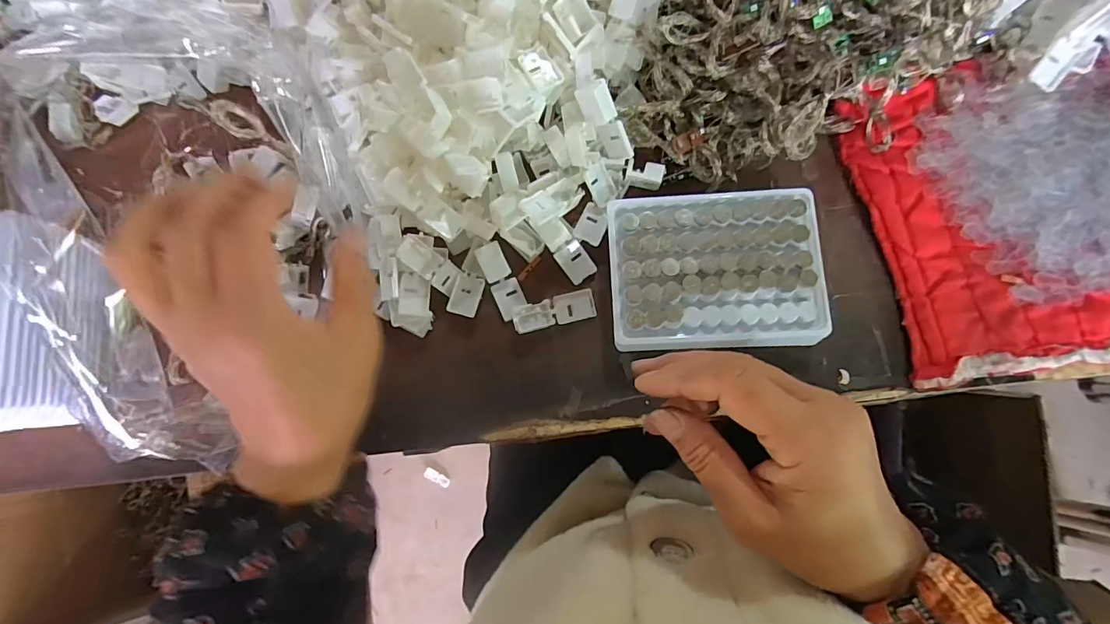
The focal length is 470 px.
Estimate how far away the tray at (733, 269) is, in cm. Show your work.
Endpoints: (610, 269), (824, 271)
Physical size ≈ 13.8 cm
Size in pixels = sqrt((824 - 610)^2 + (271 - 269)^2) = 214 px
Depth = focal length * physical size / size in pixels = 470 * 13.8 / 214 = 30.3 cm
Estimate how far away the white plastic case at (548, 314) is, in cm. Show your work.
Endpoints: (512, 322), (594, 302)
Physical size ≈ 5.7 cm
Size in pixels = sqrt((594 - 512)^2 + (322 - 302)^2) = 84 px
Depth = focal length * physical size / size in pixels = 470 * 5.7 / 84 = 31.9 cm
